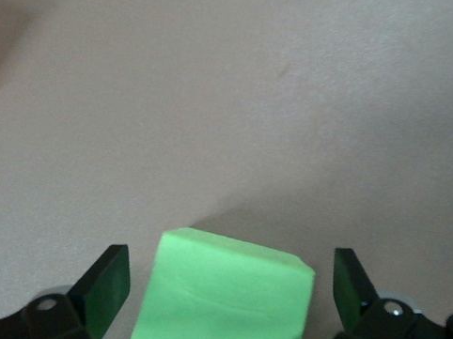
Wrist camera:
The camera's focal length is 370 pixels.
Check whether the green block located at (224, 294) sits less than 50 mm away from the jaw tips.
yep
